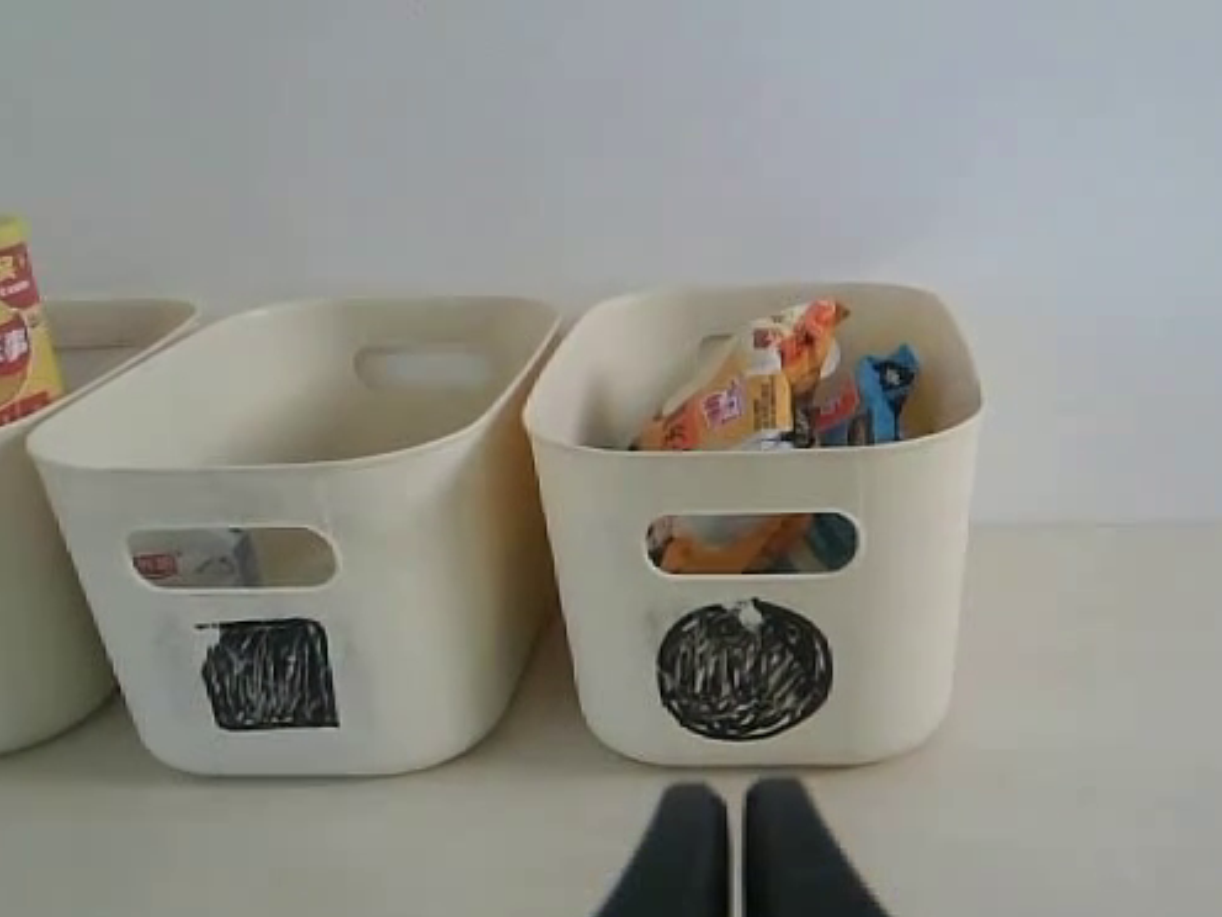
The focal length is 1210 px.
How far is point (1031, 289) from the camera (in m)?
0.624
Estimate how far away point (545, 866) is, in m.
0.445
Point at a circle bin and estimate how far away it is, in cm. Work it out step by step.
Pixel: (853, 642)
Edges: (550, 530), (966, 520)
Apparent span = sqrt((966 - 550)^2 + (530 - 520)^2) = 416 px
Actual span: about 15.7 cm
Depth = focal length * actual span / apparent span = 1210 * 15.7 / 416 = 45.7 cm
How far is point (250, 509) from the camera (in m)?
0.434
